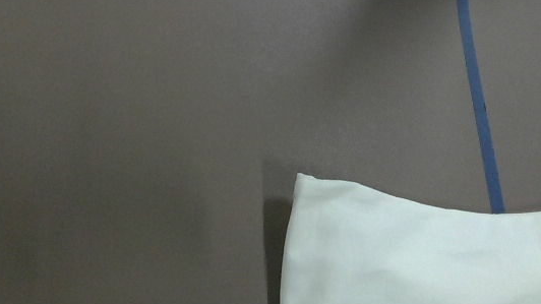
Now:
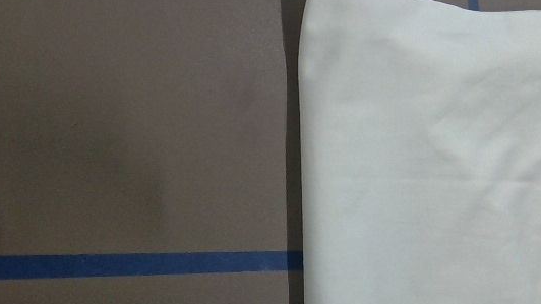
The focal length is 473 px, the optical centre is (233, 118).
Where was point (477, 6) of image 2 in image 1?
[500, 206]
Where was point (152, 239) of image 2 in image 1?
out of view
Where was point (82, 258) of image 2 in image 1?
out of view
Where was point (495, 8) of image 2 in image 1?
[523, 207]
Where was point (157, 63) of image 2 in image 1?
out of view
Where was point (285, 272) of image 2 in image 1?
out of view
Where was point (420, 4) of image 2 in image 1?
[427, 216]
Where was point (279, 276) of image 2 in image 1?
out of view
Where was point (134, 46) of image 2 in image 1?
[86, 290]
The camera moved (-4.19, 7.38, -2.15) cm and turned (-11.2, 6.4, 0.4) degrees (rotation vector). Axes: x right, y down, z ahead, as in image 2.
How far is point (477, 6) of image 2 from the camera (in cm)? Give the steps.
Same point in image 1: (500, 206)
Lens distortion: small
With the camera's turn undone = (500, 206) rotated by (11.2, -6.4, -0.4) degrees = (431, 109)
Disparity in y = 109 - 6 = 103 px
Pixels from centre = 109 - 118 = -9 px
Depth = (focal length * move down - pixels from centre * move ahead) / disparity = (473 * 7.38 - (-9) * (-2.15)) / 103 = (3490.74 - 19.35) / 103 = 3471.39 / 103 = 33.7 cm
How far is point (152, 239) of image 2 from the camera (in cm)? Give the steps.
Same point in image 1: out of view, so can't triangulate
Estimated depth ~ 22.6 cm
